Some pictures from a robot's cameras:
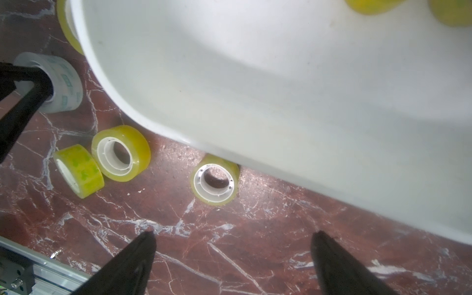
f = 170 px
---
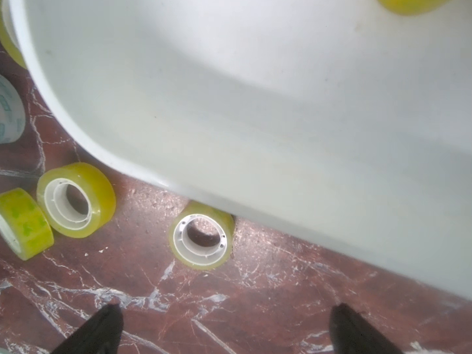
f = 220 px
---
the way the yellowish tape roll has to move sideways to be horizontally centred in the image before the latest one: right.
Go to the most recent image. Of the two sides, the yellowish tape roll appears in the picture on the left.
